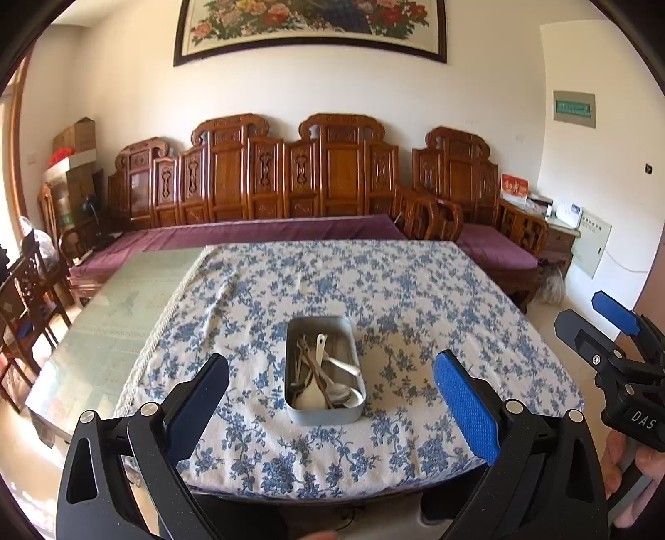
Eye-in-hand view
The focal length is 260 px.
Which of the grey metal tray at column 324, row 414 or the surface at column 494, row 192 is the shorter distance from the camera? -> The grey metal tray at column 324, row 414 is closer to the camera.
what is distance of the blue-flowered tablecloth at column 373, row 282 to the camera -> It's roughly 71.2 cm from the lens.
How far is the grey metal tray at column 324, row 414 located from the blue-flowered tablecloth at column 373, row 282? -> Around 44.2 cm.
Tell me: the surface at column 511, row 173 or the surface at column 115, row 295, which is nearer the camera? -> That's the surface at column 115, row 295.
